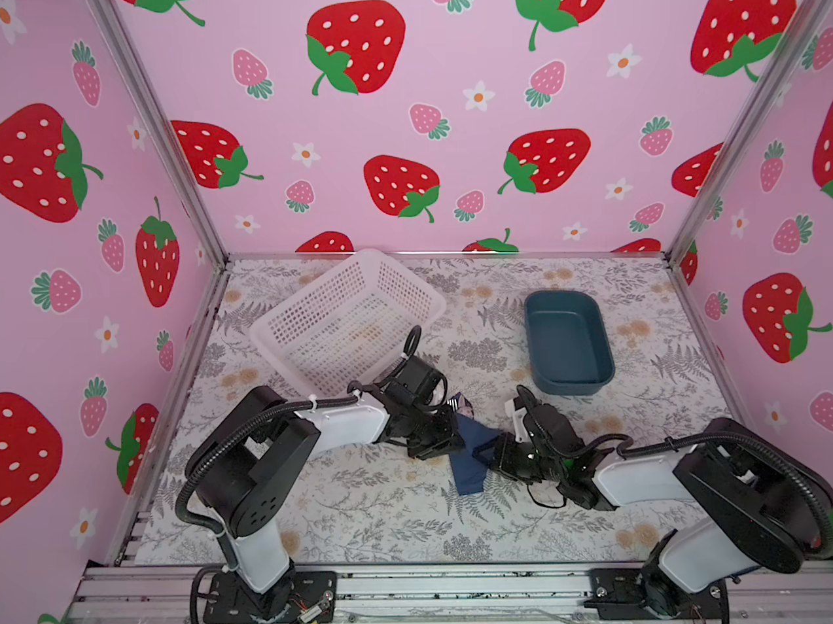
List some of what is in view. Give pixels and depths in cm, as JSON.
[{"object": "white perforated plastic basket", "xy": [341, 332], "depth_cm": 107.9}, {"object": "teal plastic tray", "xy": [566, 333], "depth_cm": 108.4}, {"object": "aluminium base rail", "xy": [452, 594], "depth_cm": 77.0}]
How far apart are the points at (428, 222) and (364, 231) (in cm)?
16.5
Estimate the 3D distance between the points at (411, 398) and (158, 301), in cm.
60.8
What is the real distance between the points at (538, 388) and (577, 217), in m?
0.471
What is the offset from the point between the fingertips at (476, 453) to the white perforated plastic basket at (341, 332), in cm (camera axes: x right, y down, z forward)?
-28.5, -21.6, 18.0
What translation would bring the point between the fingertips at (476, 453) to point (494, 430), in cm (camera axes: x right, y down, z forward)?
3.9, -3.6, 2.9
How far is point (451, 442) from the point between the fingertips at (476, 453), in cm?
10.5
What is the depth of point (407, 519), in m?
0.833
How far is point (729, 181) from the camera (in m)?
1.072
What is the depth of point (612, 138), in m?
1.042
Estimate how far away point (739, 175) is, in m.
1.041
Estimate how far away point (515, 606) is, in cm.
74.8
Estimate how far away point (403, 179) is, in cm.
110.8
